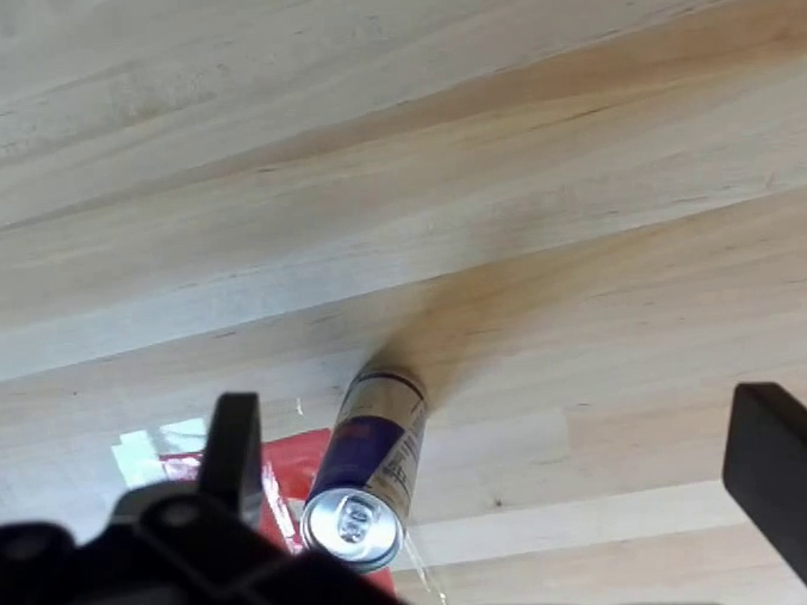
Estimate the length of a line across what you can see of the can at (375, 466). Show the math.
Physical size ~ 4.9 cm
Opposite edges: (326, 448), (413, 481)
Size in pixels = sqrt((413 - 326)**2 + (481 - 448)**2) = 93 px
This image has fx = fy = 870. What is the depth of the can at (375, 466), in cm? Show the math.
Distance = focal length * physical size / size in pixels = 870 * 4.9 / 93 = 45.8 cm
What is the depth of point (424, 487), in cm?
57.0
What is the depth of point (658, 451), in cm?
52.6
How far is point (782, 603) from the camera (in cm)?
55.1
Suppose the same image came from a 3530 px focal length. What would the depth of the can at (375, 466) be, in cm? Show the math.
Distance = focal length * physical size / size in pixels = 3530 * 4.9 / 93 = 186.0 cm
